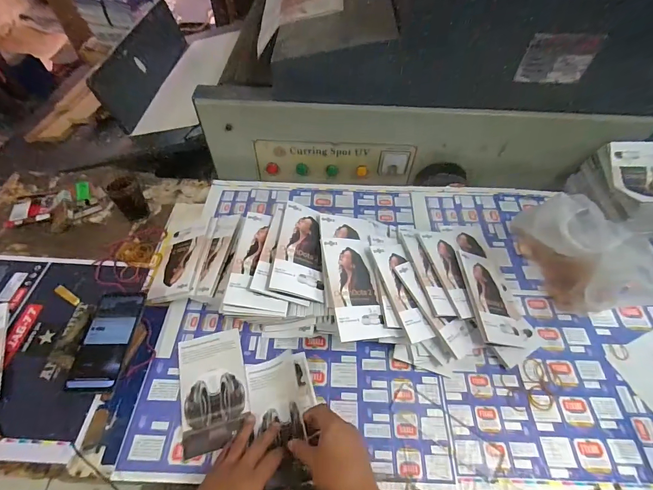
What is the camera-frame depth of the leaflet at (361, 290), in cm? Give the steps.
Edge pixels: (342, 238), (368, 340)
True size across the line of sight ≈ 17.6 cm
Size in the image = √((368 − 342)² + (340 − 238)²) = 105 px
Focal length ≈ 330 px
Distance = focal length × true size / size in the image = 330 × 17.6 / 105 = 55.3 cm
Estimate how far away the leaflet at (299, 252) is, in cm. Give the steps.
Edge pixels: (314, 210), (295, 296)
True size across the line of sight ≈ 15.3 cm
Size in the image = √((314 − 295)² + (296 − 210)²) = 88 px
Distance = focal length × true size / size in the image = 330 × 15.3 / 88 = 57.4 cm
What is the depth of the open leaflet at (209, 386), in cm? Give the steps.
Edge pixels: (210, 334), (216, 450)
True size across the line of sight ≈ 18.6 cm
Size in the image = √((216 − 210)² + (450 − 334)²) = 116 px
Distance = focal length × true size / size in the image = 330 × 18.6 / 116 = 52.9 cm
